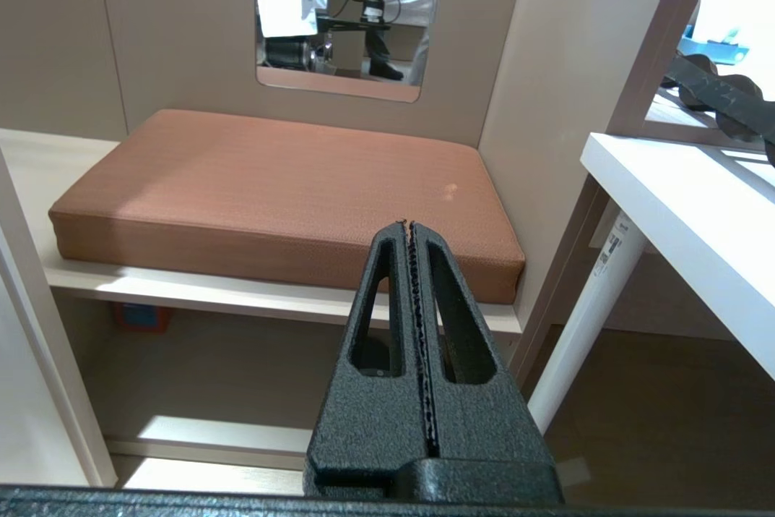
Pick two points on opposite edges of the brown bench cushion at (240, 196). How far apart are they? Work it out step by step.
Real size ≈ 66.6 cm
Edge pixels: (79, 179), (510, 225)
Size in the image = √((510 − 79)² + (225 − 179)²) = 433 px
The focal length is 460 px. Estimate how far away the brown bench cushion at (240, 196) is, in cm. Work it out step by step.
Distance from the camera = focal length × real size / size in the image = 460 × 66.6 / 433 = 70.8 cm
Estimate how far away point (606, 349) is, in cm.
126.4
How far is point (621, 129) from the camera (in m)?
0.496
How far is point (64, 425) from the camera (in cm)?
67.4
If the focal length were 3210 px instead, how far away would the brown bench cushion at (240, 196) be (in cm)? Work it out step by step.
Distance from the camera = focal length × real size / size in the image = 3210 × 66.6 / 433 = 493.7 cm
